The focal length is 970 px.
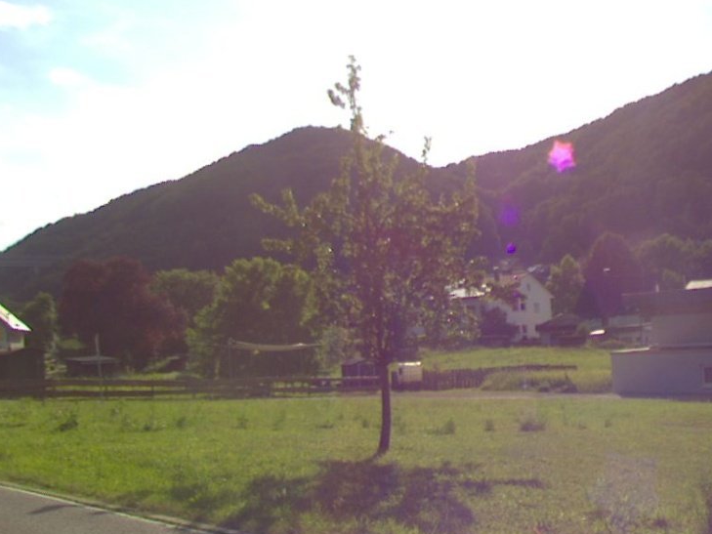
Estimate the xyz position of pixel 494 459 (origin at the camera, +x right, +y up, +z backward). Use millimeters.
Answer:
(2411, -3240, -16652)

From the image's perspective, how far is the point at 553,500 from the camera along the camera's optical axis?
36.6ft

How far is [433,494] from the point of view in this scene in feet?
38.4

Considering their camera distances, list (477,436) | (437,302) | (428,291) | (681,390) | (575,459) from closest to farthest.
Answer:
(575,459) < (437,302) < (428,291) < (477,436) < (681,390)

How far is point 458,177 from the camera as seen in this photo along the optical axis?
16991mm

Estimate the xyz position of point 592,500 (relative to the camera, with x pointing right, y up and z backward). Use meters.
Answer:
(2.71, -2.60, -10.81)

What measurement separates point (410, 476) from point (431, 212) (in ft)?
19.5

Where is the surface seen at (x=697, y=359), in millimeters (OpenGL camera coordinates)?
(15177, -3932, -41468)

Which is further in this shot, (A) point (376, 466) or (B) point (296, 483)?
(A) point (376, 466)

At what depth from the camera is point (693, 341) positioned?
44665 millimetres

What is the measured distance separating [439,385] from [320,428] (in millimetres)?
31525

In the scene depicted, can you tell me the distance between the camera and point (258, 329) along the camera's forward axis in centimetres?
6933

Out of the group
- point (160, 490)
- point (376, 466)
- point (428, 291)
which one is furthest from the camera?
point (428, 291)

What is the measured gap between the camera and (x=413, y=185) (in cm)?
1794

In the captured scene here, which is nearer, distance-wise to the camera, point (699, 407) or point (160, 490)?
point (160, 490)

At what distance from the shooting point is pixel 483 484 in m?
12.5

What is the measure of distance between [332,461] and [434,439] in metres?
6.20

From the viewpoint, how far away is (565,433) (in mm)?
22191

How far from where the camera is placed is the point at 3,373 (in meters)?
44.5

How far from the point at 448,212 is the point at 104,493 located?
8.92 m

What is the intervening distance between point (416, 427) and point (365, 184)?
1042 centimetres

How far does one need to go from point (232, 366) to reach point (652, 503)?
6110 centimetres

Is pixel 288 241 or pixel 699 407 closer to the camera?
pixel 288 241
